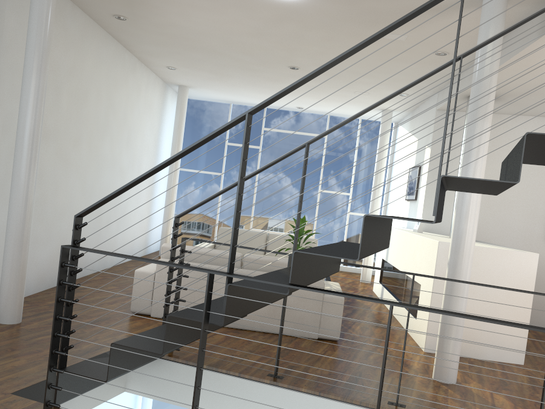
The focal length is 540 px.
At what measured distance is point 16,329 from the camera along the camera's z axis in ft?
11.0

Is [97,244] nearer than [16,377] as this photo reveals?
No

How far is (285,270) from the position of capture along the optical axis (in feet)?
8.66

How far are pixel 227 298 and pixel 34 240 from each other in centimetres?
279

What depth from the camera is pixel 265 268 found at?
4.08m

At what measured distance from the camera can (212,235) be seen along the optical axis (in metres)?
8.56

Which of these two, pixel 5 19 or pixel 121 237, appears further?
pixel 121 237

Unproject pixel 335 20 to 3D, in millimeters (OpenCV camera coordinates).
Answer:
(476, -1392, 4079)

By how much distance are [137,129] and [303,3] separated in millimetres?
3282

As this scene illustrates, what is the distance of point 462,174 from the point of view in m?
3.33

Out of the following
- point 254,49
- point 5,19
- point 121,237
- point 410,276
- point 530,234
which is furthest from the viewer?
point 121,237

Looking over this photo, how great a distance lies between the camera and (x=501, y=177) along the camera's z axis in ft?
8.30

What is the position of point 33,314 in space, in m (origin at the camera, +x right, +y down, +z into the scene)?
(-1.67, 0.77, 3.75)

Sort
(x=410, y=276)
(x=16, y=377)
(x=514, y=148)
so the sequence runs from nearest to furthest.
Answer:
1. (x=514, y=148)
2. (x=16, y=377)
3. (x=410, y=276)

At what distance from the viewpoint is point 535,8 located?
134 inches

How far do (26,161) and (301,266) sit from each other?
2.20 m

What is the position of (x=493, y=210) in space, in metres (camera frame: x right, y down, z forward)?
(2.37, 0.07, 5.72)

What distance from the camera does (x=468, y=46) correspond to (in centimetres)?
430

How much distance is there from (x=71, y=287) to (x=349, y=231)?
6474mm

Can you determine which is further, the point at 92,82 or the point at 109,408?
the point at 109,408

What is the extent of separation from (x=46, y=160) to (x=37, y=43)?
1.16 metres

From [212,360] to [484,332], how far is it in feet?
6.90

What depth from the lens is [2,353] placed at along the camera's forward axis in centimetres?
291
